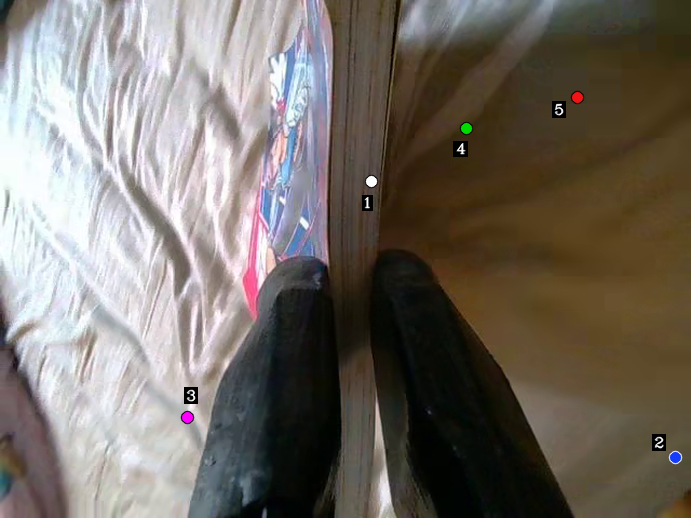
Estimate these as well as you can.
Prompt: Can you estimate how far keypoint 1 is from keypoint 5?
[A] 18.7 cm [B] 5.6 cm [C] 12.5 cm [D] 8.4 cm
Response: C

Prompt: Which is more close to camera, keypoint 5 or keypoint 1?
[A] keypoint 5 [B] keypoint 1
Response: B

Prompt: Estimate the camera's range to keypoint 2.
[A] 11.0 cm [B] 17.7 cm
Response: B

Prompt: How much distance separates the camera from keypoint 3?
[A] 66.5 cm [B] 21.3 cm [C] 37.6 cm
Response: C

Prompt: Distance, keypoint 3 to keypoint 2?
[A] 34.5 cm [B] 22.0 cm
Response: A

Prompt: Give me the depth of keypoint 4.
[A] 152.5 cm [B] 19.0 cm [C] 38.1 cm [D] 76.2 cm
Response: B

